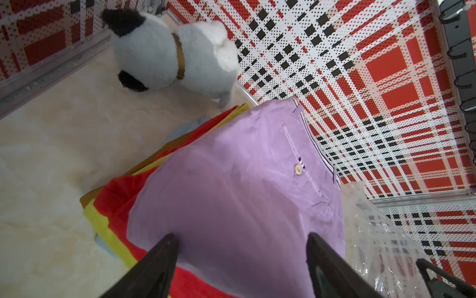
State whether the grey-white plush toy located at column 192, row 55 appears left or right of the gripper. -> left
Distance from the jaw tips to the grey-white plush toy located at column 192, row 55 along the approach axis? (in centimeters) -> 30.3 cm
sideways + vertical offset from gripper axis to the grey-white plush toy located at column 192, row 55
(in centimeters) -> 9.3 cm to the left / 9.1 cm up
